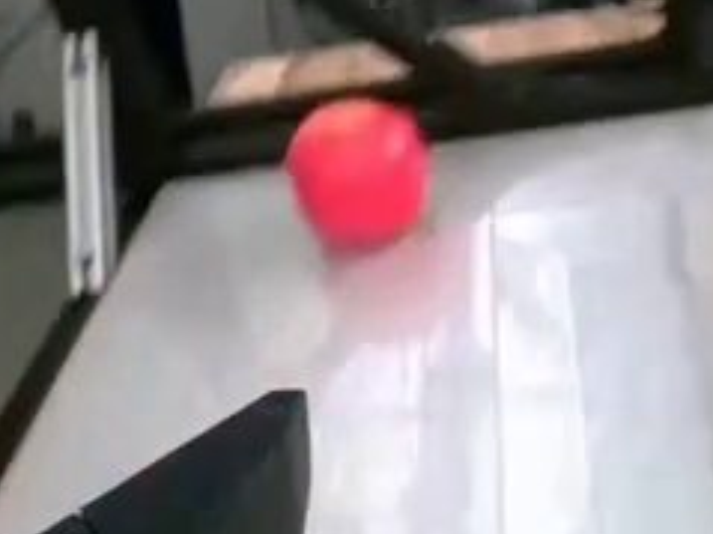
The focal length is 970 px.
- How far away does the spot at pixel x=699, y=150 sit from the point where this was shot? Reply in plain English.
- In this image, the depth of the spot at pixel x=699, y=150 is roughly 531 mm.
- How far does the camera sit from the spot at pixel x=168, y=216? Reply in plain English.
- The spot at pixel x=168, y=216 lies at roughly 612 mm from the camera.
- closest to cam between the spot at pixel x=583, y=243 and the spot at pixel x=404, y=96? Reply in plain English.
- Of the spot at pixel x=583, y=243 and the spot at pixel x=404, y=96, the one in front from the camera's view is the spot at pixel x=583, y=243.
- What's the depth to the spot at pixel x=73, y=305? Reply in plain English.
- The spot at pixel x=73, y=305 lies at roughly 555 mm from the camera.
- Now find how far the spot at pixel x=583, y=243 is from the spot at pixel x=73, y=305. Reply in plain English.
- The spot at pixel x=583, y=243 lies at a distance from the spot at pixel x=73, y=305 of about 280 mm.
